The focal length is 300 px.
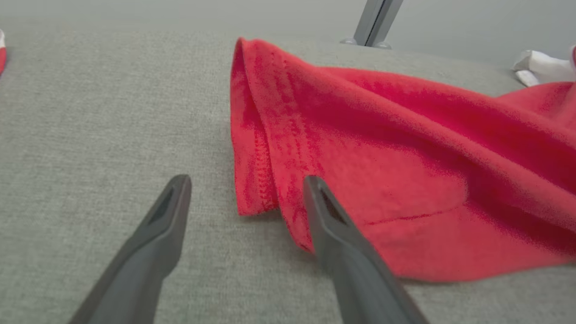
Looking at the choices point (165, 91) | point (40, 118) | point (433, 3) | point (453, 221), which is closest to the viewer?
point (453, 221)

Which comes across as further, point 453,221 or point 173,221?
point 453,221

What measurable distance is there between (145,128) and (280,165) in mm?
90

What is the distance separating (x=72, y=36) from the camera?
228 millimetres

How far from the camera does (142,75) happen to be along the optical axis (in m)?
0.201

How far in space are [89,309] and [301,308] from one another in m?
0.082

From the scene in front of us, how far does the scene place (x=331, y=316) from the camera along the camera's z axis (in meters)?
0.117

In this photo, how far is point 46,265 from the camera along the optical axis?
10.7 centimetres

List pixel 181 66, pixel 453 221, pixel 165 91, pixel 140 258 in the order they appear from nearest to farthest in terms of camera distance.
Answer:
pixel 140 258 → pixel 453 221 → pixel 165 91 → pixel 181 66

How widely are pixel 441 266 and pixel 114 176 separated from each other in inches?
6.10

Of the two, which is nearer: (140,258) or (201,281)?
(140,258)

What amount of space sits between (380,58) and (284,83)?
0.200 metres

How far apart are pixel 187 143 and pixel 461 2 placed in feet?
1.981

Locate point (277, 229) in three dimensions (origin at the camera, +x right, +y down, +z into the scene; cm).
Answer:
(-0.5, 3.1, 13.7)

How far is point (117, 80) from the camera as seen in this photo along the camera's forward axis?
0.193m

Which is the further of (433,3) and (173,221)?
(433,3)

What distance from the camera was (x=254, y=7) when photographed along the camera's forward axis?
53.3cm

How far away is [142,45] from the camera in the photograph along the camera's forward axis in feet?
0.769

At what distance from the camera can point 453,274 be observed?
0.133 metres

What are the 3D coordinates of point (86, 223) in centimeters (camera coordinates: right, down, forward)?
(-8.9, 2.7, 12.1)

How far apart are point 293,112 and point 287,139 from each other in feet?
0.039

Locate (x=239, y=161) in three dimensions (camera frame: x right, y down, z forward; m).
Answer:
(-0.022, 0.000, 0.131)

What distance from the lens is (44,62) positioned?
19.5 cm
